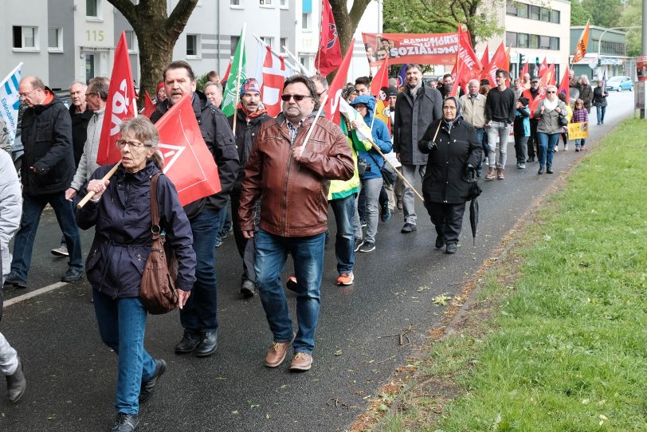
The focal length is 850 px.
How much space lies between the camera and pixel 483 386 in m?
5.11

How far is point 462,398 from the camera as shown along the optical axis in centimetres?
494

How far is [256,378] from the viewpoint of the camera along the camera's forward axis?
223 inches

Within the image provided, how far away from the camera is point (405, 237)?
35.5 feet

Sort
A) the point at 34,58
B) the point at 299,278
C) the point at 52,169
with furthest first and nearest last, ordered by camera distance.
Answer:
the point at 34,58, the point at 52,169, the point at 299,278

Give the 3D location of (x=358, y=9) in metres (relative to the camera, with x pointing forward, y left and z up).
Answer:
(22.31, -0.93, 5.38)

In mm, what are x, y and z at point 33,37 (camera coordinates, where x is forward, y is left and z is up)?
(34875, 11829, 7273)

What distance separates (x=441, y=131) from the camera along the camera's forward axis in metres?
10.1

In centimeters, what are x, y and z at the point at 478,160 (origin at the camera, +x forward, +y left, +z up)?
(984, -179, 64)

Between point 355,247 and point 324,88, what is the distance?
255 centimetres

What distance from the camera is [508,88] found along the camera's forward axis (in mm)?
16922

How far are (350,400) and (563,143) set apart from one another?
2018 cm

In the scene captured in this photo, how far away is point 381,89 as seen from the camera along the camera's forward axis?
48.3ft

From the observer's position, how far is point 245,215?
591 centimetres

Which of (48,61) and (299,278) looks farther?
(48,61)

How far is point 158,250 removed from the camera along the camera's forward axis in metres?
4.73

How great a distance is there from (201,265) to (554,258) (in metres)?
4.07

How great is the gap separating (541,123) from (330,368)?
12.3m

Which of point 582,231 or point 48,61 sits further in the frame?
point 48,61

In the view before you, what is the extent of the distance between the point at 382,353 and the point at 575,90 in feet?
66.6

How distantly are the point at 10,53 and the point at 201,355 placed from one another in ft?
101

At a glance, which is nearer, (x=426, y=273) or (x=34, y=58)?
(x=426, y=273)

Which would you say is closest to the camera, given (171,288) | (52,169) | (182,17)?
(171,288)
